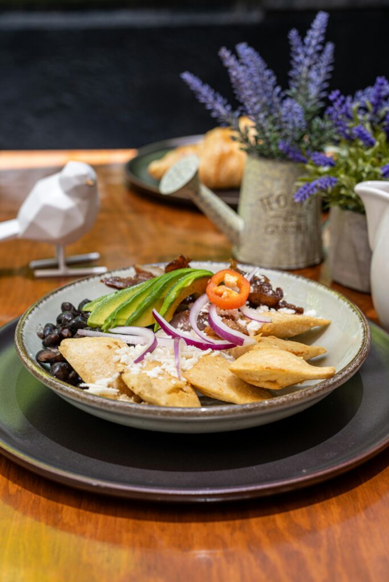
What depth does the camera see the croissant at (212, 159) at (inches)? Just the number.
45.0
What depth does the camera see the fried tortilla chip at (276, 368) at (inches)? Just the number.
23.5
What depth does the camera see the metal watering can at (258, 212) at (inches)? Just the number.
36.1
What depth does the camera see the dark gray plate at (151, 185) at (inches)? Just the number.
44.4
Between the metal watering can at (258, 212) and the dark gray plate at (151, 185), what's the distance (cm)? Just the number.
24.3
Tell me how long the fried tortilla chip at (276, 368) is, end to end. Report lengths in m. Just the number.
0.064
